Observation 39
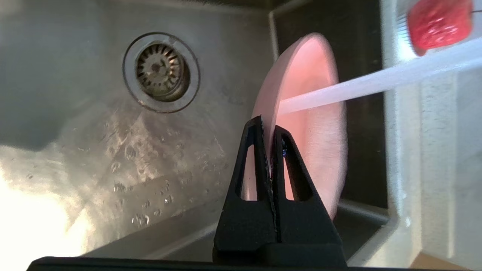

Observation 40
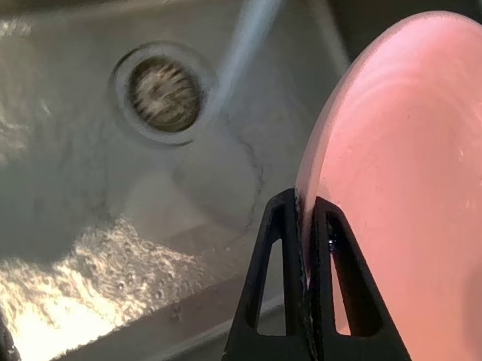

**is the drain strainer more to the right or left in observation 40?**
Left.

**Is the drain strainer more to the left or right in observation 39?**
Left.

